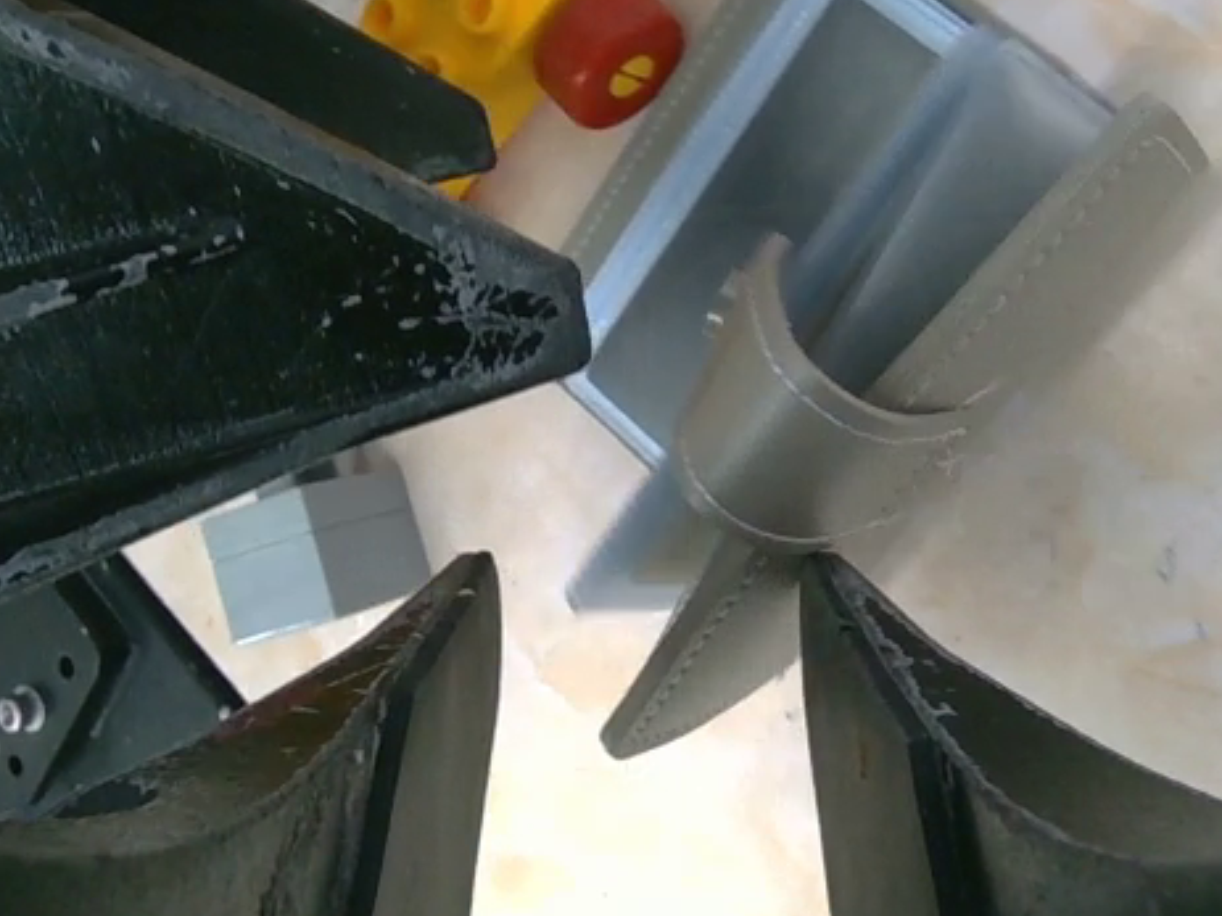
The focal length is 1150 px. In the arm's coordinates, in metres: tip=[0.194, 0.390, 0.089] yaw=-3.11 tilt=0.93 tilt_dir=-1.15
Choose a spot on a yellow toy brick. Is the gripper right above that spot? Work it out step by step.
Yellow toy brick: at (513, 3)
Spot straight below the gripper: (837, 517)
Offset right in the image ≈ -0.049 m
Offset up in the image ≈ 0.093 m
Image right, in the arm's axes = (cos(yaw), sin(yaw)) = (cos(-3.11), sin(-3.11)) = (-1.000, -0.032)
Image up, in the arm's axes = (-sin(yaw), cos(yaw)) = (0.032, -1.000)
Move = offset right × image right + offset up × image up = -0.049 × (-1.000, -0.032) + 0.093 × (0.032, -1.000) = (0.052, -0.091) m
Goal = tip + move = (0.194, 0.390) + (0.052, -0.091) = (0.246, 0.299) m
Length of the move = √(0.052² + (-0.091)²) = 0.105 m
Lined up (within 0.02 m)? 0.105 ≥ 0.02, so no
